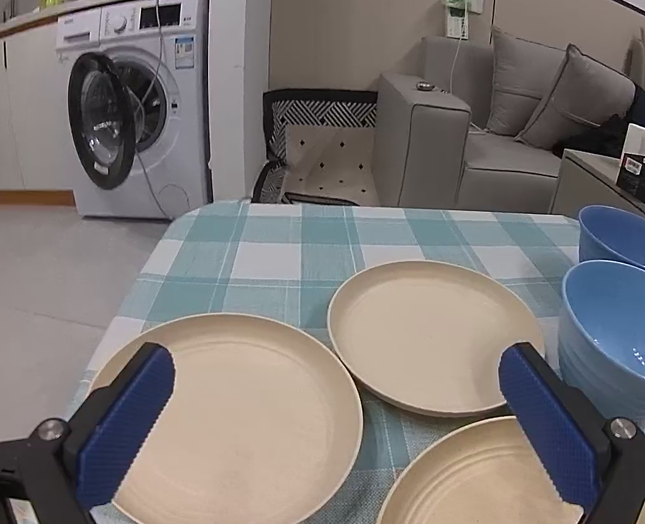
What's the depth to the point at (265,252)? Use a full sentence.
The distance between the lens and the point at (265,252) is 18.0 inches.
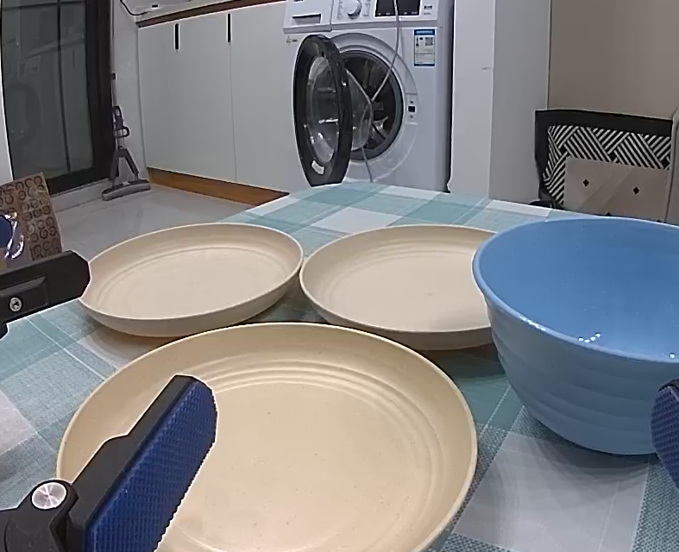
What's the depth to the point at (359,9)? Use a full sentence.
The distance between the lens and the point at (359,9) is 57.5 inches.
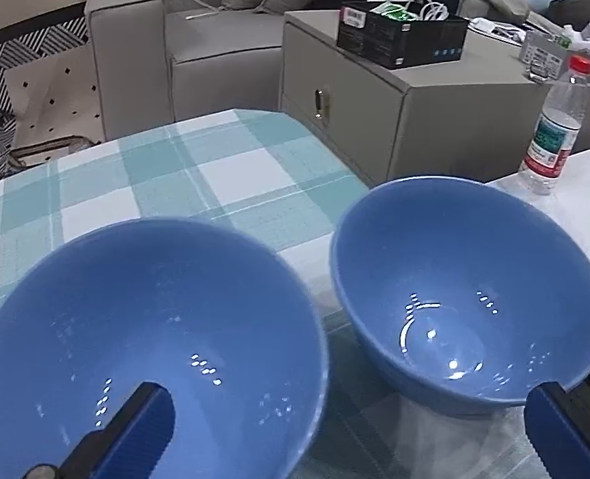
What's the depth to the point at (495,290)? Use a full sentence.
The distance between the lens and the point at (495,290) is 10.6 inches.
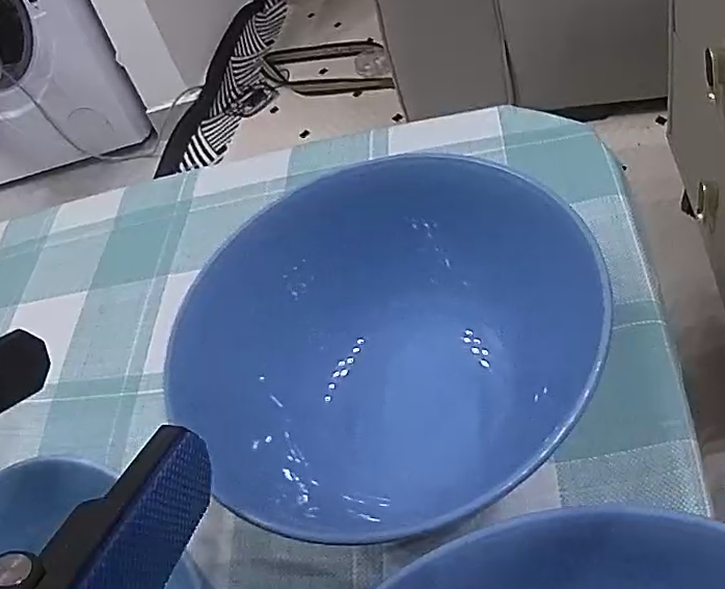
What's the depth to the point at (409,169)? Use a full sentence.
The distance between the lens and the point at (409,169) is 10.7 inches.
